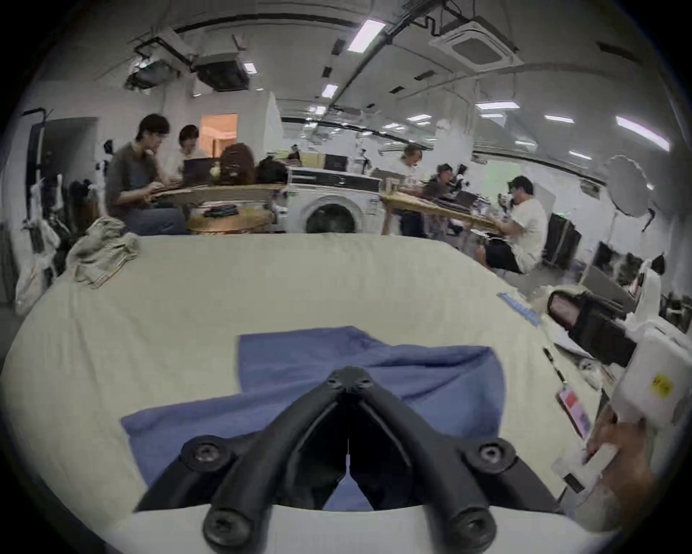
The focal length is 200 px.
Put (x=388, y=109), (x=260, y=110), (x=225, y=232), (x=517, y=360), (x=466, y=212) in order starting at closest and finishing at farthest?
(x=517, y=360) < (x=225, y=232) < (x=466, y=212) < (x=260, y=110) < (x=388, y=109)

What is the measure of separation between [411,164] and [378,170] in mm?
886

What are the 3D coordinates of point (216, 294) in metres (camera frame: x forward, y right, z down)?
(0.422, -0.307, 0.039)

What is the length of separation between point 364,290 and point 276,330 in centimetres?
25.5

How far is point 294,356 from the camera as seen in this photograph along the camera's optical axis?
317 mm

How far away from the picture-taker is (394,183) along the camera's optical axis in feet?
4.135

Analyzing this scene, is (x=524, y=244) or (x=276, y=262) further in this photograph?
(x=524, y=244)

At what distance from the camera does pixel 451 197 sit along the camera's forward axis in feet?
5.791

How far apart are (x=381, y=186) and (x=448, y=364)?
1.201m

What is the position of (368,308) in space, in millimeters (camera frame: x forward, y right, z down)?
(471, 51, 72)

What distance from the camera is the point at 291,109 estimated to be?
5.499 meters

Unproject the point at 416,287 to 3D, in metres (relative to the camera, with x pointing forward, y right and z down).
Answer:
(0.593, 0.211, 0.029)

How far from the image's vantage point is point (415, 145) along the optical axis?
1.928m

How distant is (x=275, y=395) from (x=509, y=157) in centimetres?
918.5

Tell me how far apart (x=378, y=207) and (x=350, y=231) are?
0.839 feet

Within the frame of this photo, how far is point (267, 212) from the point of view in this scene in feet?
5.364

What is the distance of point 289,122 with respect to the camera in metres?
5.760

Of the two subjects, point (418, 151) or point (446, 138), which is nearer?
point (418, 151)

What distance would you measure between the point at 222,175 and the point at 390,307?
1.206m

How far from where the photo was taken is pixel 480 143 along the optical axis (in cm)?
526.3

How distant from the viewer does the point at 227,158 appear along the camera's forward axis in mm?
962

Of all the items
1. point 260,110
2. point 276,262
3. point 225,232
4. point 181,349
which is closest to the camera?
point 181,349

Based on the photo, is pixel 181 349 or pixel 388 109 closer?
pixel 181 349
